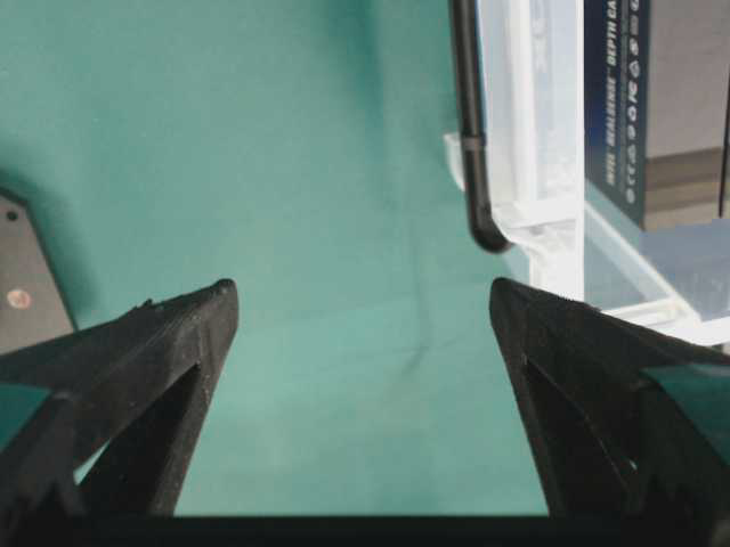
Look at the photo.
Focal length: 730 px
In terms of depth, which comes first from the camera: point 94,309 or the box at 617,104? The box at 617,104, by the look of it.
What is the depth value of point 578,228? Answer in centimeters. Its depth is about 22.5 cm.
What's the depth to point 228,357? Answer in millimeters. Estimated at 422 mm.
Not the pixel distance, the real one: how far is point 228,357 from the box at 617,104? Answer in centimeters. Straight line: 25.3 cm.
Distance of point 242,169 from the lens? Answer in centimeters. Approximately 36.9 cm.
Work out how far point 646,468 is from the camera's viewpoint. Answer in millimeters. 90 mm, roughly.
